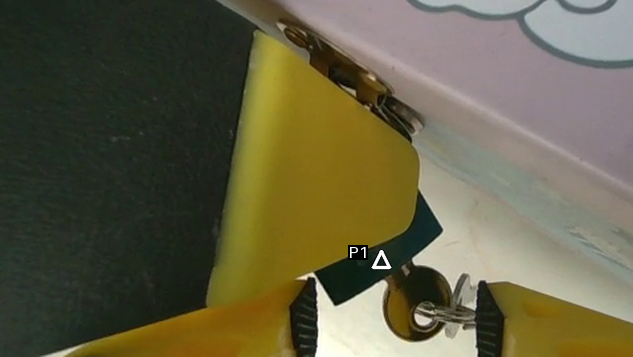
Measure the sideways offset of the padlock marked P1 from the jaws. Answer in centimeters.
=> left: 0.3
